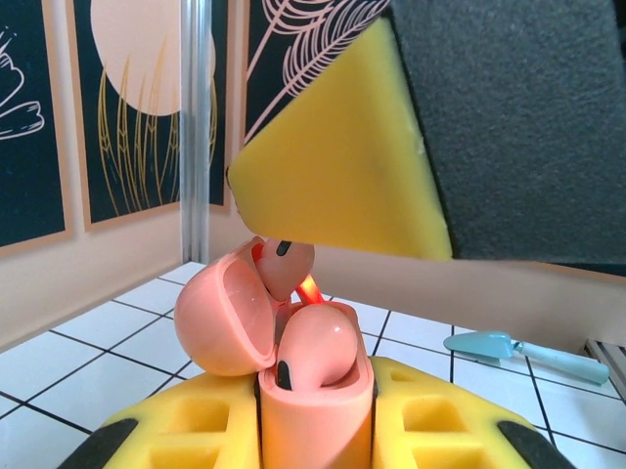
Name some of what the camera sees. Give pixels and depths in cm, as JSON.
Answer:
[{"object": "salmon-pink charging case", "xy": [314, 429], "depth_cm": 6.7}, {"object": "lid", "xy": [220, 318], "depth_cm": 6.9}]

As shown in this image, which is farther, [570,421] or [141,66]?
[141,66]

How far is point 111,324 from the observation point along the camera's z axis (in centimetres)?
52.3

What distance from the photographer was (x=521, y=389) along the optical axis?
18.41 inches

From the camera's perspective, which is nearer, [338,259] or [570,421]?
[570,421]

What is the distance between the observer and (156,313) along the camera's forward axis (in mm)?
566

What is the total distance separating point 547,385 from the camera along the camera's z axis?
1.577 feet

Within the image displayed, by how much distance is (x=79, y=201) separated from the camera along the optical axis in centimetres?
55.5

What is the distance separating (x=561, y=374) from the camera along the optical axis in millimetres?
504

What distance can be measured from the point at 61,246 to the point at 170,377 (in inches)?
10.38

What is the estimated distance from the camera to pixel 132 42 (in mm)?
592

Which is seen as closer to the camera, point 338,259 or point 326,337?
point 326,337

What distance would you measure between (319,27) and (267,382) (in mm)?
676

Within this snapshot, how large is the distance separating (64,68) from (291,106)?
0.575 meters

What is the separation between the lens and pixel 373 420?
0.238 ft

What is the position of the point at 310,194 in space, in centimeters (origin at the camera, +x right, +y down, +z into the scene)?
(0.0, -0.7, 6.4)

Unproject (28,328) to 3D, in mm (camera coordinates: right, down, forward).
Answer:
(-379, 124, 514)

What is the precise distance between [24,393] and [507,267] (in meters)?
0.661
